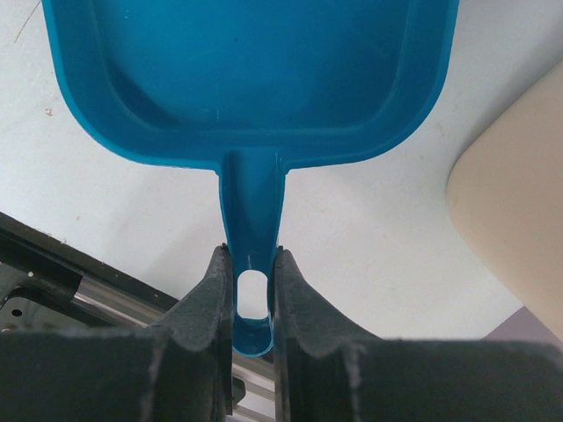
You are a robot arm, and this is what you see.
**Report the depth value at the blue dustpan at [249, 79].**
around 126 mm

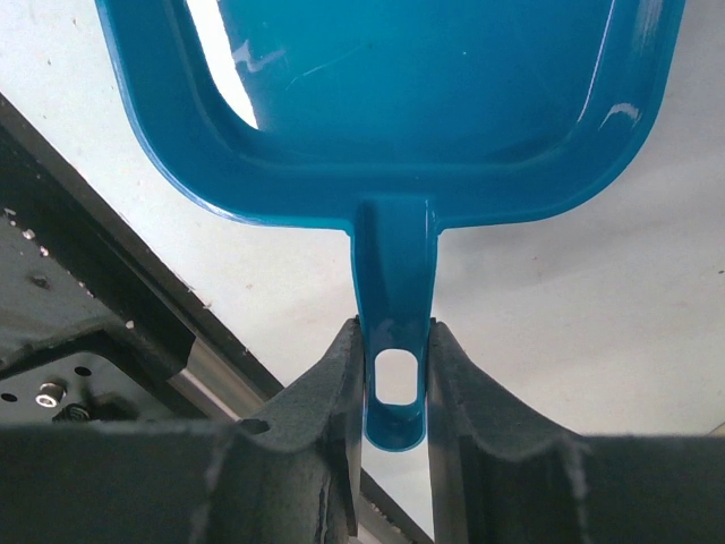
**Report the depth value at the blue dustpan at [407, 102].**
around 127 mm

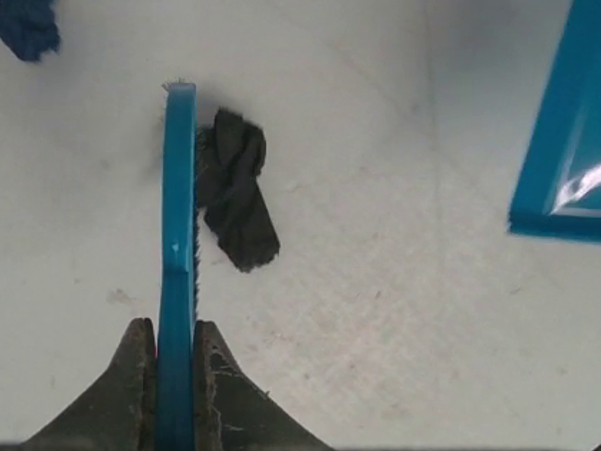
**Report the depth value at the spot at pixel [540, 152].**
around 344 mm

